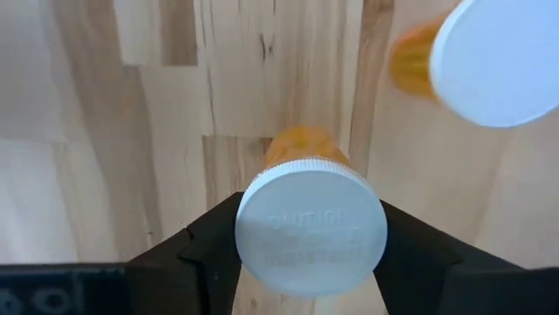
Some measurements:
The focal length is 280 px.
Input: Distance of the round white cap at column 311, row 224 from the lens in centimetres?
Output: 8.0 cm
